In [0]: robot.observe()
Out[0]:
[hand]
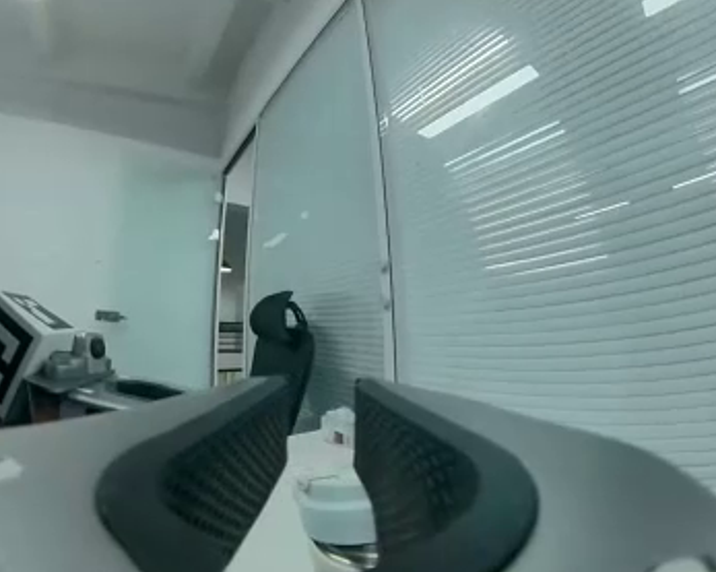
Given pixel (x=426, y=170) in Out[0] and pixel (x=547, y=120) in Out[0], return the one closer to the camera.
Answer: Looks like pixel (x=547, y=120) in Out[0].
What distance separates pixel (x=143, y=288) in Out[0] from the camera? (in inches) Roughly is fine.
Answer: Around 81 inches.
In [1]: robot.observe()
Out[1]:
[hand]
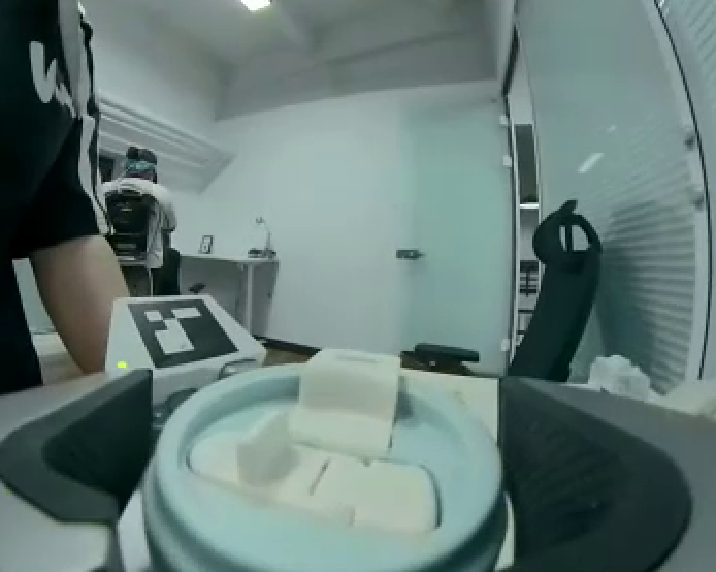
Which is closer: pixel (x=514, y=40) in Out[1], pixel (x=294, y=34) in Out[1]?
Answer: It's pixel (x=514, y=40) in Out[1].
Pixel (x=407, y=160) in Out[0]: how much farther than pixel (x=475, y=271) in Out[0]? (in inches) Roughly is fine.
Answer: Roughly 6 inches farther from the camera.
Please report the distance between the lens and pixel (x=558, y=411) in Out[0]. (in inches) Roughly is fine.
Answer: It's about 20 inches away.
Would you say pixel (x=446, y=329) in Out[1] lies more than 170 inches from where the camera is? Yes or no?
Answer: No.
